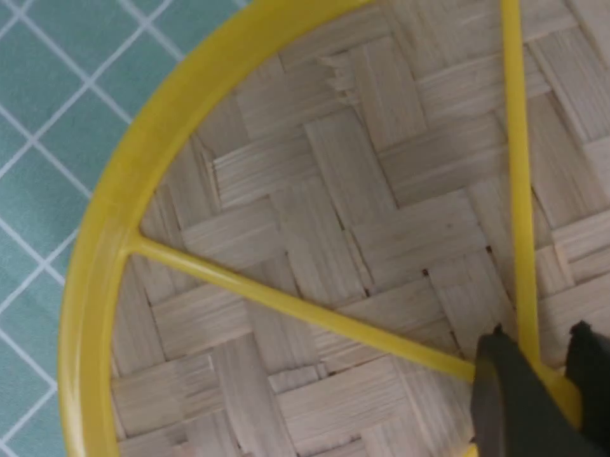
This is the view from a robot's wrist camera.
estimated depth of the surface at <441, 327>: 0.119 meters
the surface at <371, 358> distance to camera: 0.118 meters
distance from the surface at <334, 82> to the surface at <124, 436>: 0.087 meters
line length the surface at <270, 143> to the surface at <371, 358>: 0.050 meters
the surface at <234, 197> depth: 0.122 meters
distance the surface at <441, 327> to the surface at <132, 411>: 0.067 meters
distance from camera to the surface at <334, 82>: 0.122 meters
the surface at <124, 436> depth (from camera): 0.122 meters
